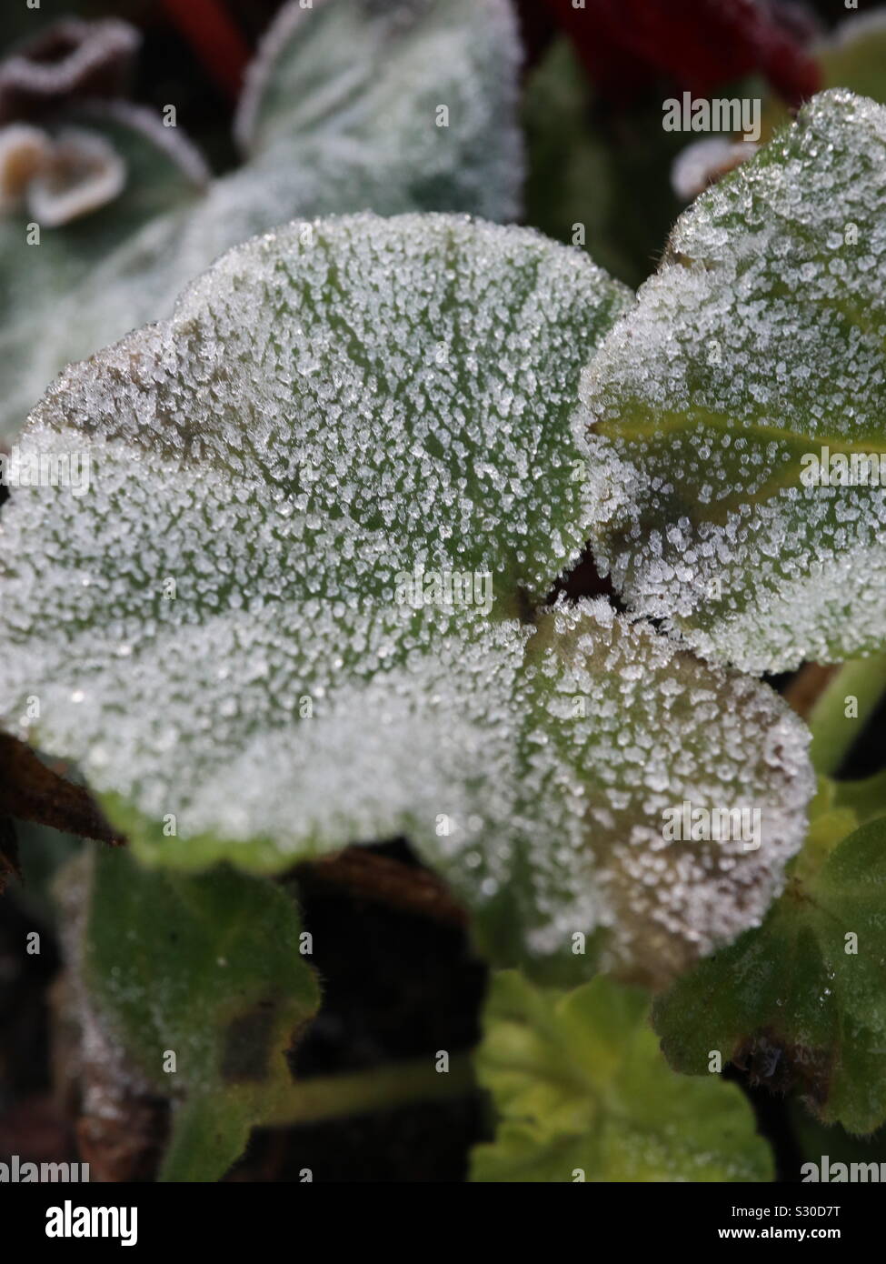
1. How wide is the green stem at (369, 1091), so I know how far to open the claw?
0.3 cm
